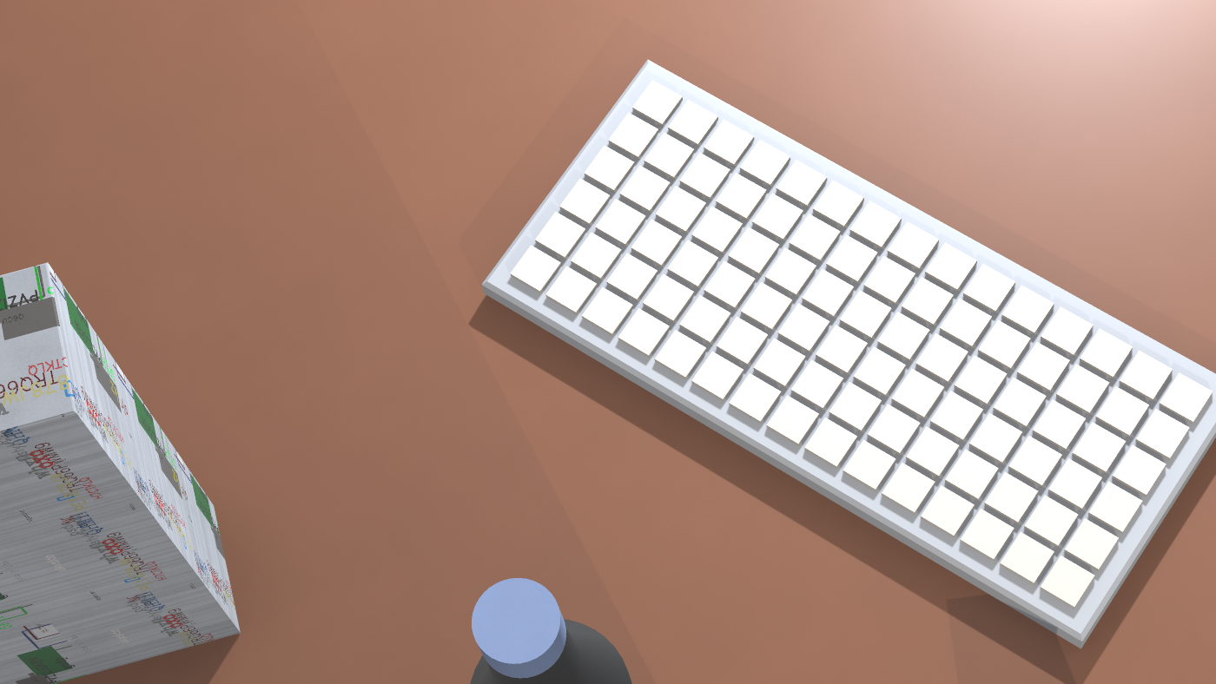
Let me know the depth of the keyboard at <864, 349>.
[A] 81 cm [B] 53 cm [C] 122 cm
C
How far off is point <846, 471> from whoever took this picture?
[A] 58 cm [B] 119 cm
B
Estimate the real-world distance between point <446, 404> and the keyboard at <864, 349>.
[A] 12 cm [B] 18 cm
B
Could you tell me how far apart point <846, 471> and point <343, 389> really are?
[A] 33 cm [B] 22 cm
B
Give the depth of point <446, 404> relative to the camera.
[A] 59 cm [B] 124 cm [C] 28 cm [D] 261 cm
B
